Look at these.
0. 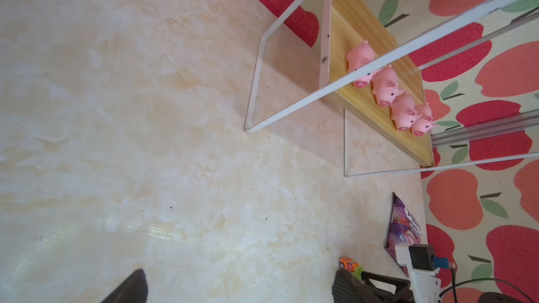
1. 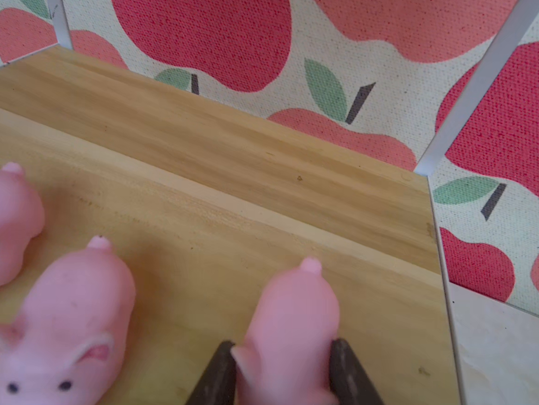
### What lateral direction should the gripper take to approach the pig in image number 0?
right

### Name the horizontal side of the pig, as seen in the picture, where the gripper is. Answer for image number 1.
right

